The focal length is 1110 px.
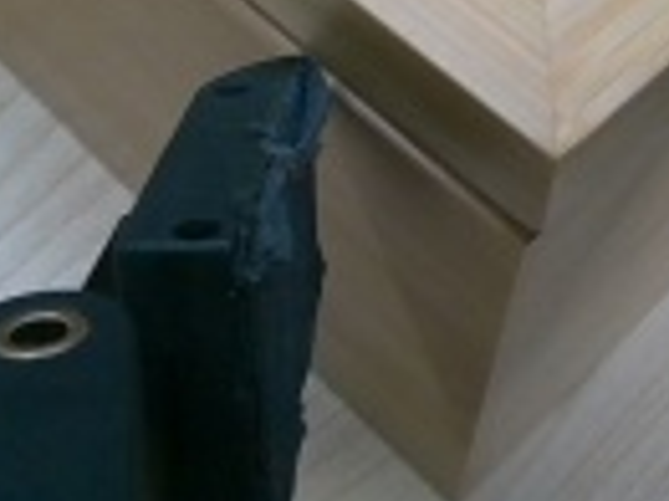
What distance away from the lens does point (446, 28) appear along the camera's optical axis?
0.302ft

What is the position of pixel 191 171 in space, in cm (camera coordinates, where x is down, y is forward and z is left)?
(-0.6, 8.5, 1.1)

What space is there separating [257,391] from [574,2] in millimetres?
42

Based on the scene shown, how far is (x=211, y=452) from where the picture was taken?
3.31 inches

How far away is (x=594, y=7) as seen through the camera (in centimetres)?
9.3

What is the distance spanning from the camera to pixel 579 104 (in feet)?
0.293

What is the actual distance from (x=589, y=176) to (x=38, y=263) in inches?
4.15

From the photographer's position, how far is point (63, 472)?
6.3 cm

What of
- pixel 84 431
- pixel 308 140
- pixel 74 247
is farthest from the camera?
pixel 74 247

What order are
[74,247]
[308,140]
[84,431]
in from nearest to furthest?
[84,431] < [308,140] < [74,247]

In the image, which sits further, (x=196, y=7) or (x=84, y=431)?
(x=196, y=7)

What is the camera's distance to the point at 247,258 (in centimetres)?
7.8

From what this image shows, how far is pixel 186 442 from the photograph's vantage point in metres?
0.084

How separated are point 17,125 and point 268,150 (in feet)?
0.374

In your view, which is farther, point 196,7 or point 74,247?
point 74,247

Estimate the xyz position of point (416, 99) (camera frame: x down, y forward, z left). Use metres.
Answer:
(-0.013, 0.096, -0.007)

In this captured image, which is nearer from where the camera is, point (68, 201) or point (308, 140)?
point (308, 140)

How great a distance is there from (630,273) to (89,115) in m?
0.088

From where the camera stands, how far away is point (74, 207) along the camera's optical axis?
0.594ft

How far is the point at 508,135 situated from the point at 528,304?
0.084 ft

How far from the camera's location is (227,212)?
8.0cm

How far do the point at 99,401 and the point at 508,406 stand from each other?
7.7cm

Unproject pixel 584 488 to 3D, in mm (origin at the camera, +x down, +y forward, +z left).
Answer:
(33, 156, -36)
